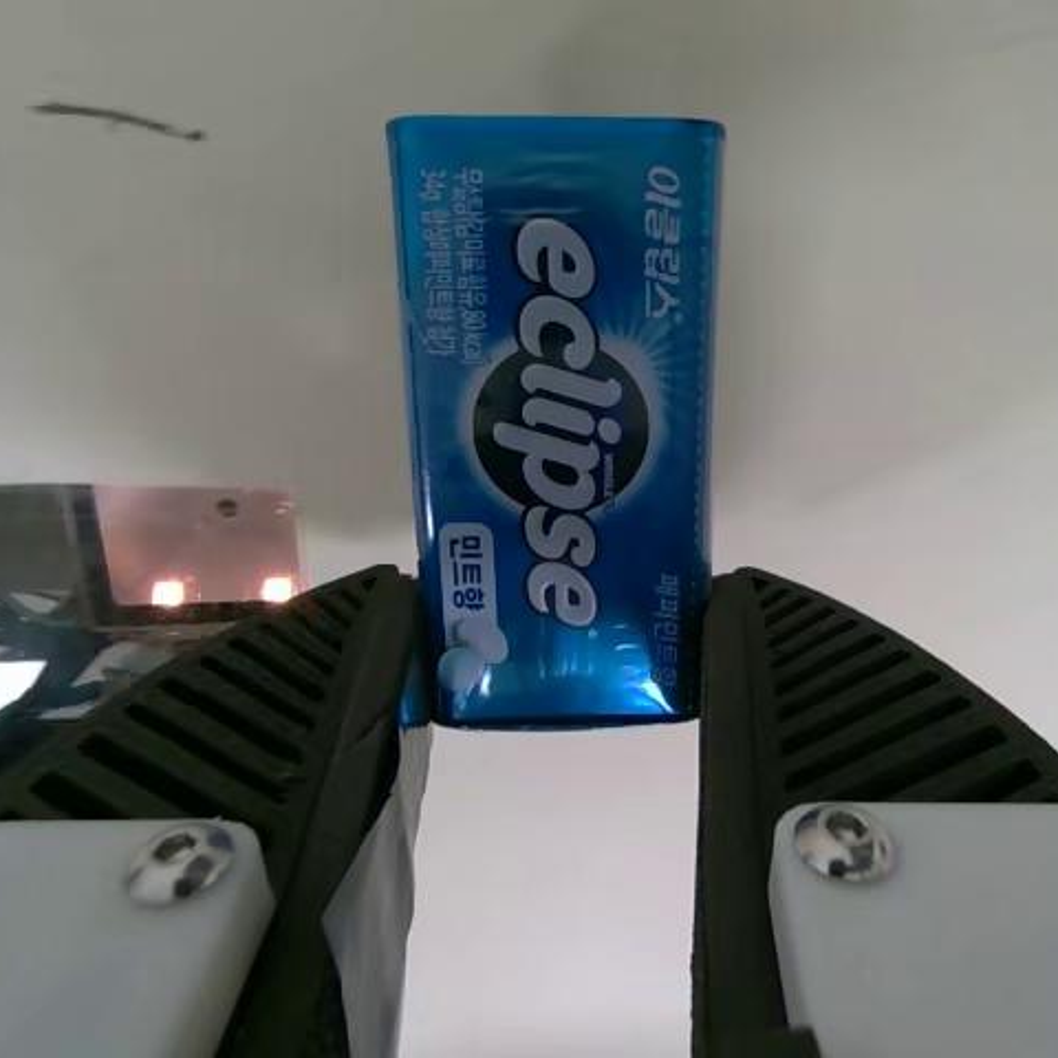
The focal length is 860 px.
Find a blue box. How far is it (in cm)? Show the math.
Pixel: (646, 422)
Edge pixels: (555, 117), (555, 728)
Span in pixels = 728 − 117 = 611 px
Physical span ≈ 7.7 cm
Depth = focal length × physical span / span in pixels = 860 × 7.7 / 611 = 10.8 cm
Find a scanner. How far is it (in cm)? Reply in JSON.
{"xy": [195, 543], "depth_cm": 14.2}
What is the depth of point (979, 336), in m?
0.143
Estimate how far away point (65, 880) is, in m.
0.063
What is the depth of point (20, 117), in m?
0.118
